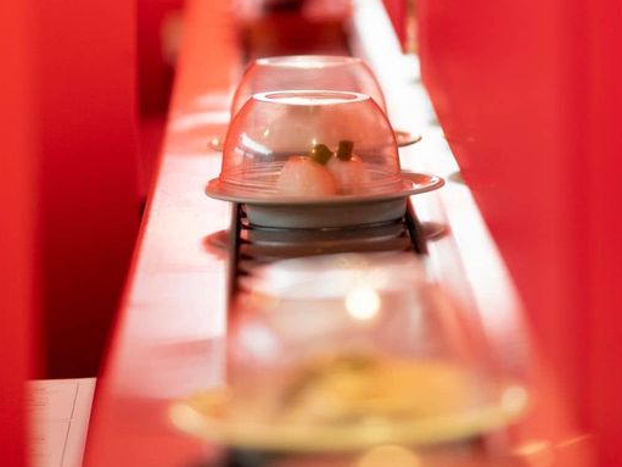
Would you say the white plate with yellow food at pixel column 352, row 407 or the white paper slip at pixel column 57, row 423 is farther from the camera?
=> The white paper slip.
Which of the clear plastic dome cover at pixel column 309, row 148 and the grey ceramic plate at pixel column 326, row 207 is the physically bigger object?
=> The grey ceramic plate.
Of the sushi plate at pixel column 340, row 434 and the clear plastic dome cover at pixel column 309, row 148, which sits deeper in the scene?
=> The clear plastic dome cover.
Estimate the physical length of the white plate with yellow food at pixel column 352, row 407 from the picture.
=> 0.16 meters.
